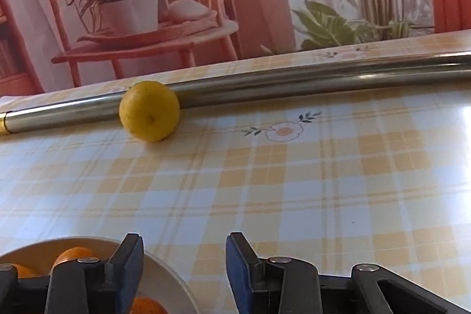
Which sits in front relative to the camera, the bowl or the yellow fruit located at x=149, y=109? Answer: the bowl
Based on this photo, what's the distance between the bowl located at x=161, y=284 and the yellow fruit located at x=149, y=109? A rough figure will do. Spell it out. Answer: eighteen centimetres
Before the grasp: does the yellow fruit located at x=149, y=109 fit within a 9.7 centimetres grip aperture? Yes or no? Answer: yes
